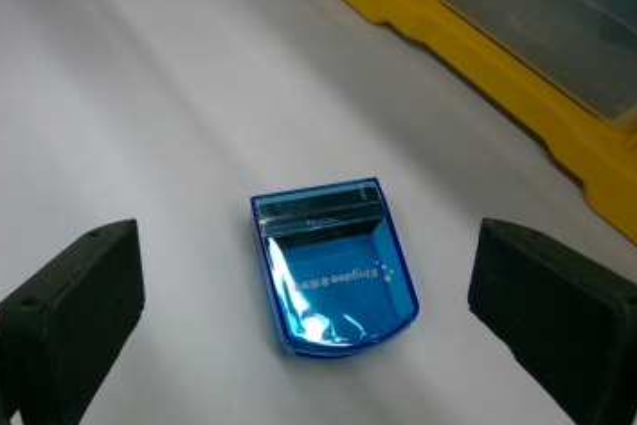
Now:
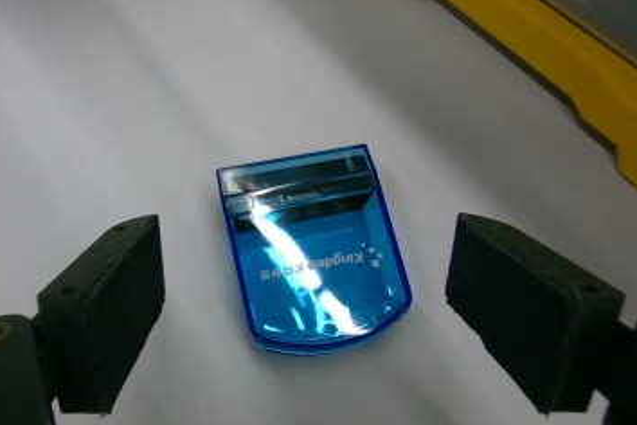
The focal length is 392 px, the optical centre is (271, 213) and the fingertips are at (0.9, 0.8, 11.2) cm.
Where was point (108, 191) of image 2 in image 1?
[149, 215]
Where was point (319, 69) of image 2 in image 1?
[332, 111]
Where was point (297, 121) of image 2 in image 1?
[314, 156]
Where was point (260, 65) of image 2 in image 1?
[281, 107]
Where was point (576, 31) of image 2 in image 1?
[546, 86]
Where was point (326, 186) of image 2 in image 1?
[343, 212]
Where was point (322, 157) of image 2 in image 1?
[340, 188]
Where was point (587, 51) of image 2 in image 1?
[556, 103]
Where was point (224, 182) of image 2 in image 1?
[257, 208]
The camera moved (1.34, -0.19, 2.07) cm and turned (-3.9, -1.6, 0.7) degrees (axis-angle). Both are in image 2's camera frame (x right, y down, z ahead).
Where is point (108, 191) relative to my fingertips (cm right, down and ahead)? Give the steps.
Same point in image 1: (149, 215)
Lens distortion: small
With the camera's turn undone = (149, 215) rotated by (3.9, 1.6, -0.7) degrees = (161, 190)
Disparity in x = 161 - 108 = 53 px
Pixels from centre = 161 - 271 = -110 px
Depth = (focal length * move right - pixels from centre * move ahead) / disparity = (392 * 1.34 - (-110) * 2.07) / 53 = (525.28 - (-227.7)) / 53 = 752.98 / 53 = 14.2 cm
Right of the camera = (x - centre x) * depth / focal length = (108 - 271) * 14.2 / 392 = -5.9 cm
Down from the camera = (y - centre y) * depth / focal length = (191 - 213) * 14.2 / 392 = -0.8 cm
Offset = (right, down, depth) - fingertips = (-5.9, -0.8, 14.2) - (0.9, 0.8, 11.2) = (-6.8, -1.6, 3.0) cm
Between the fingers? no
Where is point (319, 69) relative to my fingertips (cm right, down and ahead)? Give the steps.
Same point in image 1: (332, 111)
Lens distortion: small
With the camera's turn undone = (332, 111) rotated by (3.9, 1.6, -0.7) degrees = (343, 81)
Disparity in x = 343 - 319 = 24 px
Pixels from centre = 343 - 271 = 72 px
Depth = (focal length * move right - pixels from centre * move ahead) / disparity = (392 * 1.34 - 72 * 2.07) / 24 = (525.28 - 149.04) / 24 = 376.24 / 24 = 15.7 cm
Right of the camera = (x - centre x) * depth / focal length = (319 - 271) * 15.7 / 392 = 1.9 cm
Down from the camera = (y - centre y) * depth / focal length = (69 - 213) * 15.7 / 392 = -5.8 cm
Offset = (right, down, depth) - fingertips = (1.9, -5.8, 15.7) - (0.9, 0.8, 11.2) = (1.0, -6.6, 4.5) cm
Between the fingers? no
